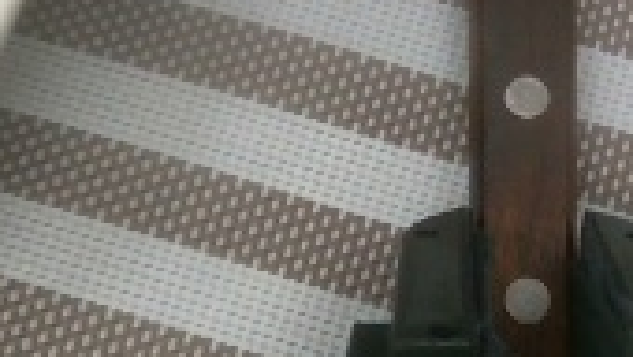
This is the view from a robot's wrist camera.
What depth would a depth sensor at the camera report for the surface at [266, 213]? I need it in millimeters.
Roughly 115 mm.
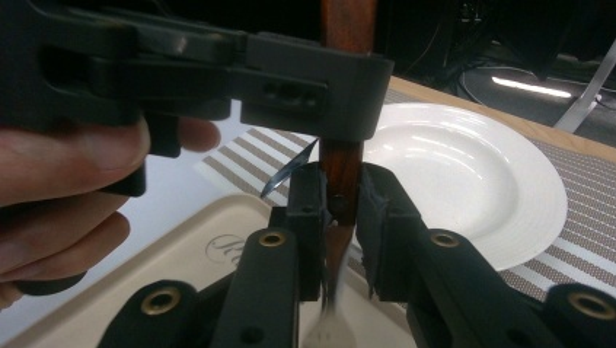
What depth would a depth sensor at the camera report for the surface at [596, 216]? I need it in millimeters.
Roughly 271 mm.
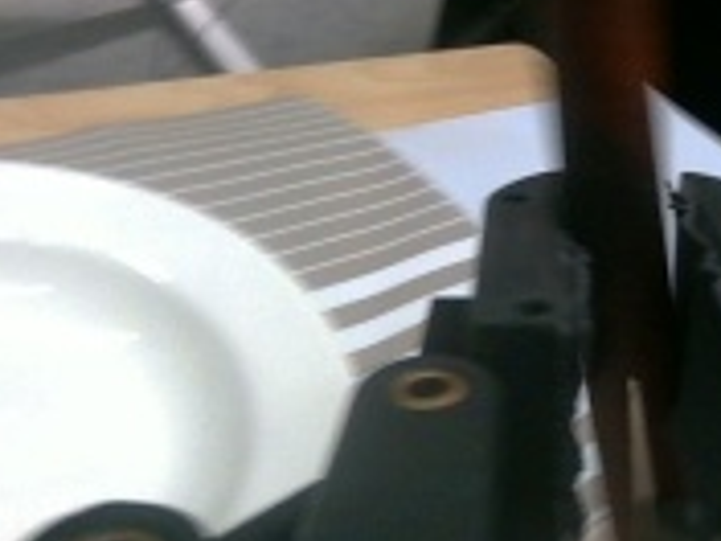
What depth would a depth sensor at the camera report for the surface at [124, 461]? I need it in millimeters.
Roughly 286 mm.
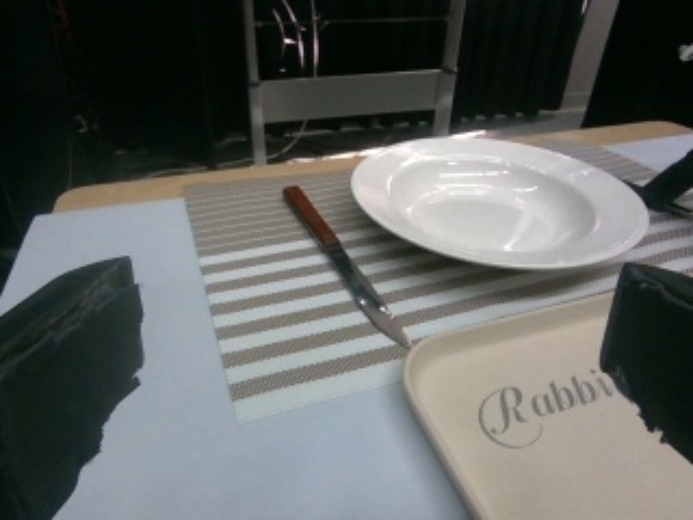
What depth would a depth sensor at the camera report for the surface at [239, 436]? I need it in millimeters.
Roughly 217 mm.
